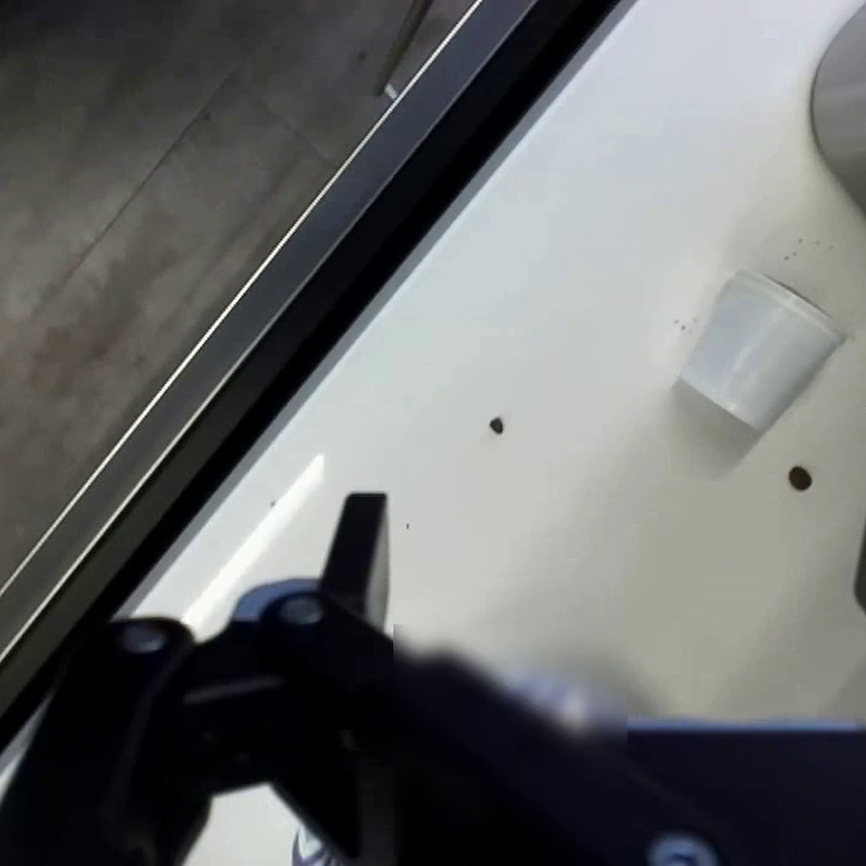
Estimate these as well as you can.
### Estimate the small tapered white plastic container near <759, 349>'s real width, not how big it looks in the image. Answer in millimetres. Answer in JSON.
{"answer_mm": 43}

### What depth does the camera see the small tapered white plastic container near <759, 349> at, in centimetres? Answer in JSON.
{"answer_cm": 30.4}

